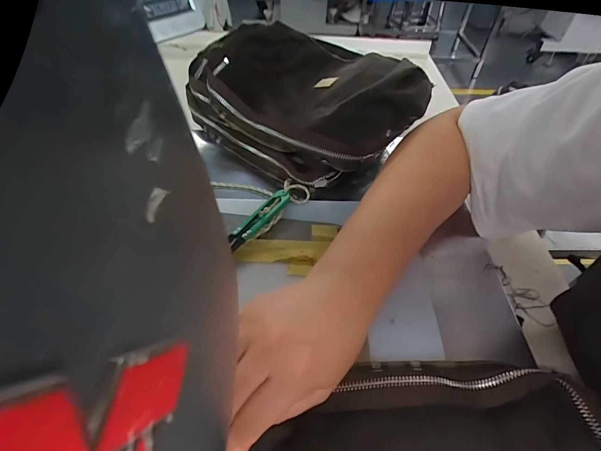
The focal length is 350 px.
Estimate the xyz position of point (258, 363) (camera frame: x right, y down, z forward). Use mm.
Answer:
(-23, 76, 192)

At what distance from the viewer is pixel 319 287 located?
9.35 inches

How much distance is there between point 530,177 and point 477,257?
10.8cm

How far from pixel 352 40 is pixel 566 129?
583 millimetres

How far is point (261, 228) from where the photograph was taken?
0.329 meters

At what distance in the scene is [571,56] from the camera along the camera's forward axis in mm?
2057

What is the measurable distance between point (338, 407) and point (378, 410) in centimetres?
2.6

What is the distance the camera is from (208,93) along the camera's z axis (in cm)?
41.8

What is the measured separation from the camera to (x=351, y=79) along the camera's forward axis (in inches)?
14.84

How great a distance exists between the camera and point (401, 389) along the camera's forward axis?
23.5cm

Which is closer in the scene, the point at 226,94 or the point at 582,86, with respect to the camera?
the point at 582,86

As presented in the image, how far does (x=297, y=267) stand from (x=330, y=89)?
0.214m

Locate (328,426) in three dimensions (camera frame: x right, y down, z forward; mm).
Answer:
(18, 126, 220)

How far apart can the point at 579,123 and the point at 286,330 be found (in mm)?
237

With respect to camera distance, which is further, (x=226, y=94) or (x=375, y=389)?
(x=226, y=94)

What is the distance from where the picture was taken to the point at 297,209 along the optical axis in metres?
0.356

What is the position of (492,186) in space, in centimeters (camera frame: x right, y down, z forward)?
(16.5, -3.4, 30.1)

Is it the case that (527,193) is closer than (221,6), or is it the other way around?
(527,193)

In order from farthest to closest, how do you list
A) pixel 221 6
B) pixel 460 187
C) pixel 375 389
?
pixel 221 6
pixel 460 187
pixel 375 389

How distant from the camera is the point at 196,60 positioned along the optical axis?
0.455 m

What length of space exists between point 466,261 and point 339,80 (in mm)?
241

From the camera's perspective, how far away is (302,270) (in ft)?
1.007

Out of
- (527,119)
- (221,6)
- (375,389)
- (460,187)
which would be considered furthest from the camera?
(221,6)
